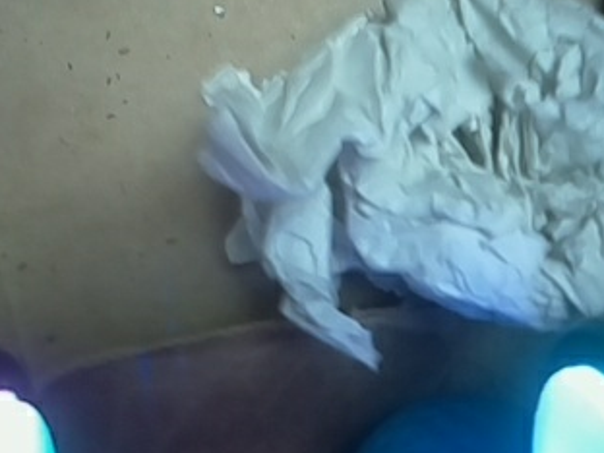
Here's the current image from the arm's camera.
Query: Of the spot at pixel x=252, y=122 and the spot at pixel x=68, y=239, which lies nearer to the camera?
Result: The nearer one is the spot at pixel x=252, y=122.
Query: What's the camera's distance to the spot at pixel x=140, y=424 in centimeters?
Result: About 10.5 centimeters.
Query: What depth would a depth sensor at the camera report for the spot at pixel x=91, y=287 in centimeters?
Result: Approximately 11.1 centimeters.
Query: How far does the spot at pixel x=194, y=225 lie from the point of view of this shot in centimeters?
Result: I'd say 11.0 centimeters.
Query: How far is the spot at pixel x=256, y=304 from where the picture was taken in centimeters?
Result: Looks like 11.1 centimeters.
